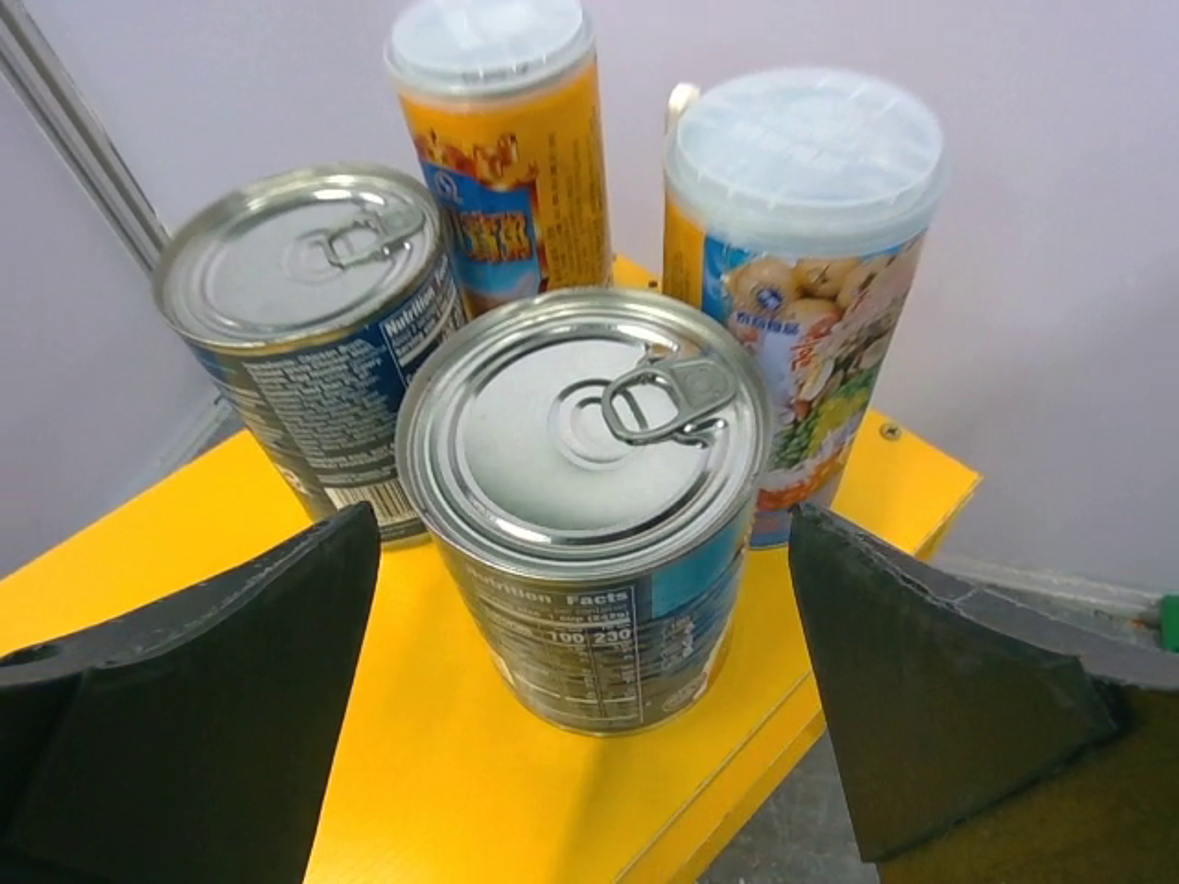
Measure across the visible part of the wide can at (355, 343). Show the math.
Actual span: about 7.8 cm
Endpoints: (246, 424), (451, 273)
Apparent span = sqrt((451 - 246)^2 + (424 - 273)^2) = 255 px
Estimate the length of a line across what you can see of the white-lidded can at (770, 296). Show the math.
Actual span: about 6.5 cm
Endpoints: (664, 260), (889, 337)
Apparent span = sqrt((889 - 664)^2 + (337 - 260)^2) = 238 px
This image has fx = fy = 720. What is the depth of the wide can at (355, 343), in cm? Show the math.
Depth = focal length * actual span / apparent span = 720 * 7.8 / 255 = 22.0 cm
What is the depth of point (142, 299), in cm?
75.0
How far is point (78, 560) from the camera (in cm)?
28.3
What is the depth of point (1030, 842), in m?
0.07
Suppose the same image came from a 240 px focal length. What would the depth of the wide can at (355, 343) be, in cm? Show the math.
Depth = focal length * actual span / apparent span = 240 * 7.8 / 255 = 7.3 cm
